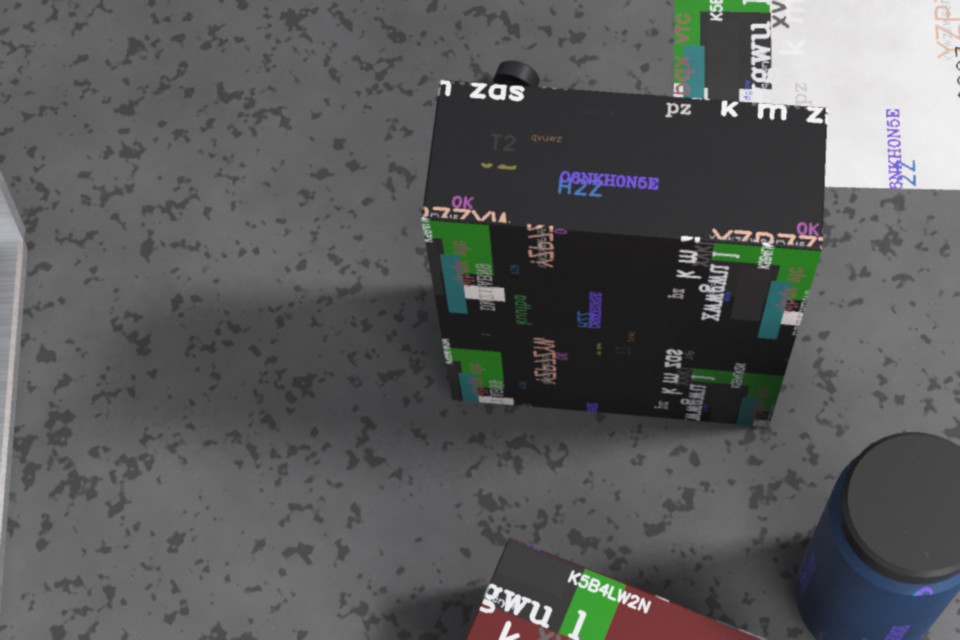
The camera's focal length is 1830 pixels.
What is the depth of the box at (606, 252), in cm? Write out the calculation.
Actual span ≈ 15.3 cm
Edges: (425, 240), (816, 268)
Span in pixels = √((816 - 425)² + (268 - 240)²) = 392 px
Depth = focal length × actual span / span in pixels = 1830 × 15.3 / 392 = 71.4 cm
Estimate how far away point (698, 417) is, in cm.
88.1
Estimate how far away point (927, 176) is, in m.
0.931
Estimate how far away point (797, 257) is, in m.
0.704
